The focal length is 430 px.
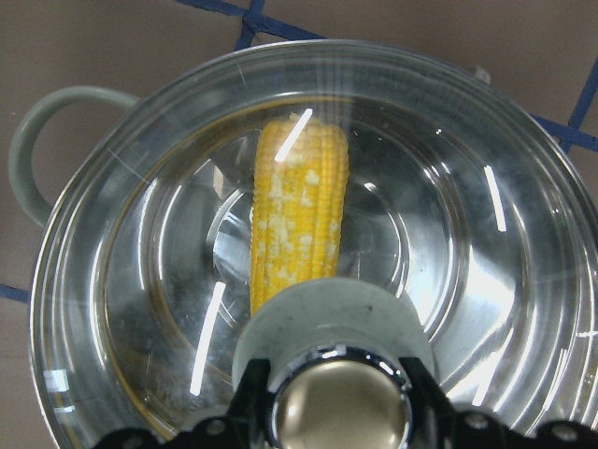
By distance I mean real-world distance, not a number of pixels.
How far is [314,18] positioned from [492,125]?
153 millimetres

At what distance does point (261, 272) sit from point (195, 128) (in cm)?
8.6

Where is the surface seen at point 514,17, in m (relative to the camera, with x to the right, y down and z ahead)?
(0.143, -0.139, 0.293)

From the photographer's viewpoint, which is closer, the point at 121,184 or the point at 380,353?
the point at 380,353

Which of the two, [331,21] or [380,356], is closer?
[380,356]

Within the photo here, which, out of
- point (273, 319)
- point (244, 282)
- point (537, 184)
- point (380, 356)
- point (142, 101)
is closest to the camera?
point (380, 356)

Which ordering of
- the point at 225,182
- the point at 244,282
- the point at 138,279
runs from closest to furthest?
the point at 138,279 → the point at 225,182 → the point at 244,282

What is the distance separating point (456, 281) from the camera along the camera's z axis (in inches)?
10.64

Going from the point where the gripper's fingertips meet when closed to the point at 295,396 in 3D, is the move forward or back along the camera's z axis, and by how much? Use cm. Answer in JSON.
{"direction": "back", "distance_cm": 3.4}

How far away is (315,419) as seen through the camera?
0.125m

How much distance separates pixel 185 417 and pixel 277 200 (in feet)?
0.425

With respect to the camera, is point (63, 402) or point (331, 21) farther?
point (331, 21)

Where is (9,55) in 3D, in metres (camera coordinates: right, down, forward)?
(-0.195, -0.110, 0.284)

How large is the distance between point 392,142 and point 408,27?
98 mm

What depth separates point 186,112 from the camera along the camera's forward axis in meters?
0.189

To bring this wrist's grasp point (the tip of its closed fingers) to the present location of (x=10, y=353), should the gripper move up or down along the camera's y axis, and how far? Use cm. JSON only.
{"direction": "down", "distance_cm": 4.2}

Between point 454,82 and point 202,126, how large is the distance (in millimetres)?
114

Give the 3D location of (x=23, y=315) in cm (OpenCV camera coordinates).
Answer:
(-21.3, 7.1, 32.7)

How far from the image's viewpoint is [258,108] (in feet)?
0.666

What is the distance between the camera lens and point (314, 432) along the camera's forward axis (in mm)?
125

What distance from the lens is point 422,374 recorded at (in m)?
0.139

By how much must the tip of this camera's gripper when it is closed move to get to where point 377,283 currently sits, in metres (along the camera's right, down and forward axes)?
(0.039, -0.017, 0.139)

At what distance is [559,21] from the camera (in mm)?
295

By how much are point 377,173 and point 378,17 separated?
10.7 centimetres

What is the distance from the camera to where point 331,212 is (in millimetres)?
231

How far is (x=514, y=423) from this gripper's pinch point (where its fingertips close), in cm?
12.0

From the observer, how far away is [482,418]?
0.110 m
